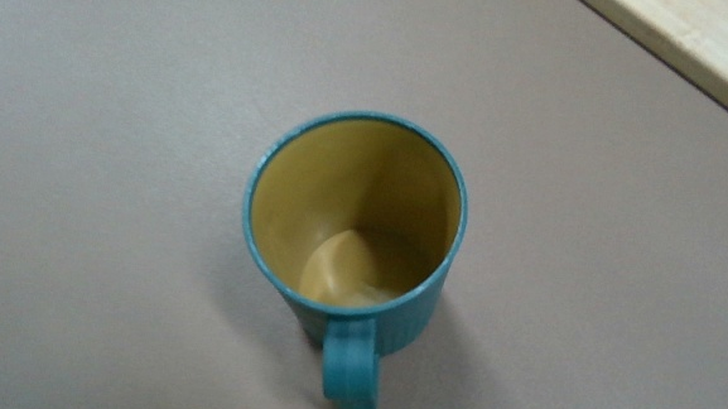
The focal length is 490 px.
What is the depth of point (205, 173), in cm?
29.2
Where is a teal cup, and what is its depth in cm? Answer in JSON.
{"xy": [356, 206], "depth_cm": 25.5}
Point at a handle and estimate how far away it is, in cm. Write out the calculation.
Location: (350, 341)
Opposite edges: (323, 366), (377, 366)
Size in pixels = 377 − 323 = 54 px
Actual size ≈ 1.9 cm
Distance = focal length × actual size / size in pixels = 490 × 1.9 / 54 = 17.2 cm
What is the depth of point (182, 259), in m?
0.27
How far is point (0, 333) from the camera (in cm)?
25.3
